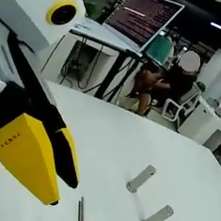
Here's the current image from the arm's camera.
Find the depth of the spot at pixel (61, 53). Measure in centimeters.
Approximately 183cm.
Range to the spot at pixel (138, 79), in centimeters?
Approximately 230cm.
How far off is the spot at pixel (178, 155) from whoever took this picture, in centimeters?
Approximately 66cm.
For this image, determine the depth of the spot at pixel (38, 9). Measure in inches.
Approximately 5in.
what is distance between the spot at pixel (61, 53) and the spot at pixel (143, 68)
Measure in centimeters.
Approximately 96cm.
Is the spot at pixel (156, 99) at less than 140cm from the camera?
No.
